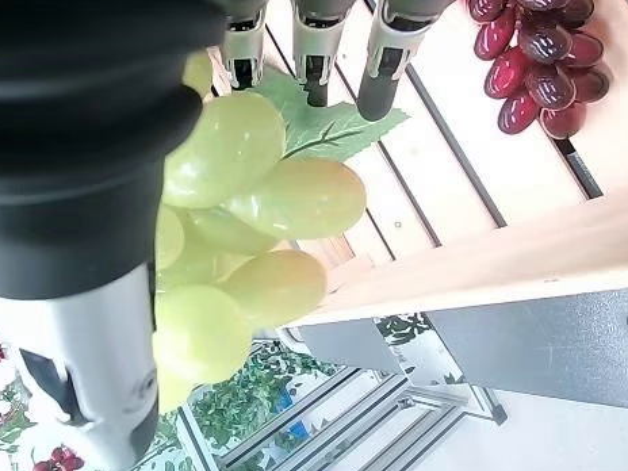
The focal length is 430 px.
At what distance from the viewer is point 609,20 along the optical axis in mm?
236

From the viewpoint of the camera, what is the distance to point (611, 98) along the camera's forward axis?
25.3cm

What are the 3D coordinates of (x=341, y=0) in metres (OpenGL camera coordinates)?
(0.007, 0.062, -0.114)

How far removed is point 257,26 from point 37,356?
0.119 m

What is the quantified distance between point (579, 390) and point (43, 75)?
414 millimetres

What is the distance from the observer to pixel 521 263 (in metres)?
0.206

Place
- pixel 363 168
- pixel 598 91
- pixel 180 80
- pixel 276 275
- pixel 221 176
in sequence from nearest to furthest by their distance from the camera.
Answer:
pixel 180 80
pixel 221 176
pixel 276 275
pixel 598 91
pixel 363 168

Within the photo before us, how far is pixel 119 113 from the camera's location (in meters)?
0.051

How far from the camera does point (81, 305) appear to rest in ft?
0.206

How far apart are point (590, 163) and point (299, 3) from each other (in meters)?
0.226

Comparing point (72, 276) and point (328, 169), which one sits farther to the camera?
point (328, 169)

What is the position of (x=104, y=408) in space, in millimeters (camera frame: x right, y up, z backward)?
(-38, -32, -75)

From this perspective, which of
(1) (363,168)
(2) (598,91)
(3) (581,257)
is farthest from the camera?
(1) (363,168)

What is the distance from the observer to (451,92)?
0.314 m

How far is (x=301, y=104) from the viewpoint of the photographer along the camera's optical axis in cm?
17.4

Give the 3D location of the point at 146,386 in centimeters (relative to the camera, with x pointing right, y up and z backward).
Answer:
(-3.3, -2.9, -8.1)

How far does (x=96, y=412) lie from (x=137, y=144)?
0.051 meters

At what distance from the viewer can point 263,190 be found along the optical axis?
119 mm

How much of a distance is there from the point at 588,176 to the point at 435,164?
3.99 inches

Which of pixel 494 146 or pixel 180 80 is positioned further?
pixel 494 146

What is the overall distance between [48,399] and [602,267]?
0.525 ft

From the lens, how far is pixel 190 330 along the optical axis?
120mm

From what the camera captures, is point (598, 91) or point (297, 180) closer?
point (297, 180)
